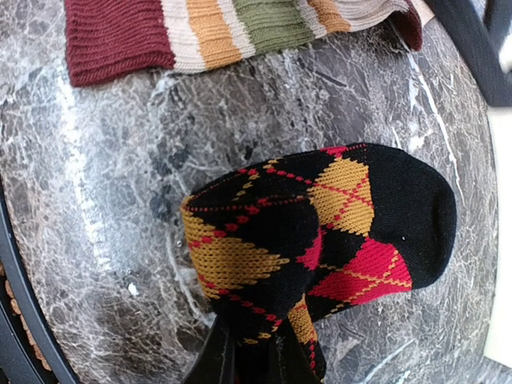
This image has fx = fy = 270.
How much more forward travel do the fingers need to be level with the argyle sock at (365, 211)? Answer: 2.8 cm
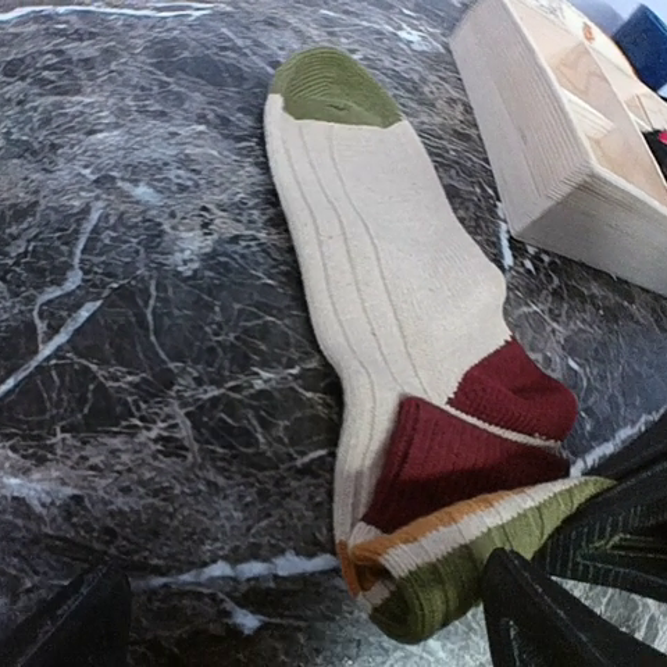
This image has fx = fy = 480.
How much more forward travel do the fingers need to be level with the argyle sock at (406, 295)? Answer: 8.5 cm
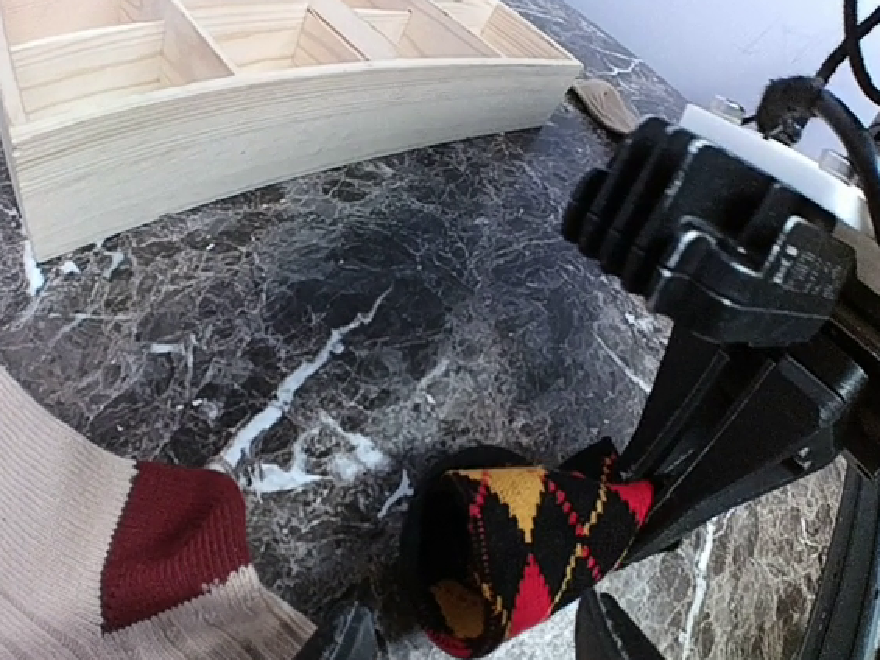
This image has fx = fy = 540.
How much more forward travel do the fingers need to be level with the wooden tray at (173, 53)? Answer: 14.9 cm
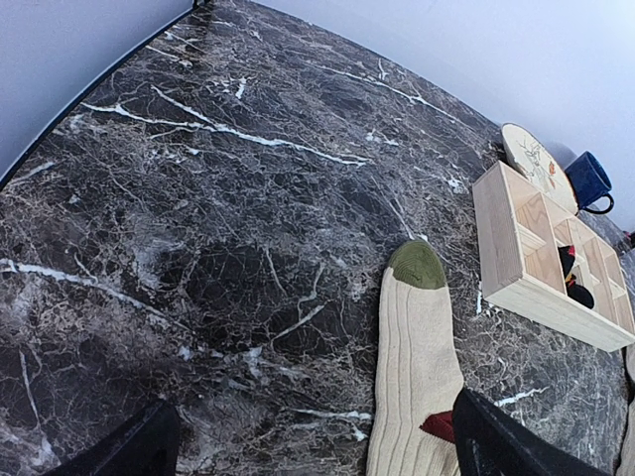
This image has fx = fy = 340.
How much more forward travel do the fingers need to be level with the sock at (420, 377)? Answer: 10.5 cm
